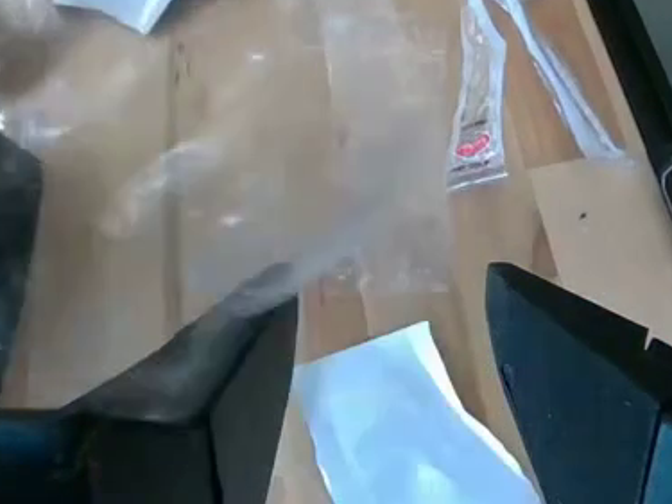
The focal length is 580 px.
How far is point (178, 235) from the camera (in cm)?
30.4
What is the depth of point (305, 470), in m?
0.248
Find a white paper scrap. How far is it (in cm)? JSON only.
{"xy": [395, 418], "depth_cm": 24.7}
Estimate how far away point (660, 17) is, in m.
1.123
